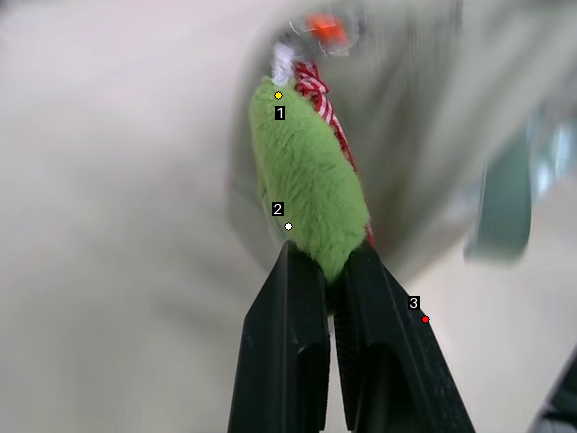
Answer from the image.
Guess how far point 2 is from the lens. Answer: 3.1 in
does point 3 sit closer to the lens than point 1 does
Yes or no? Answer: yes
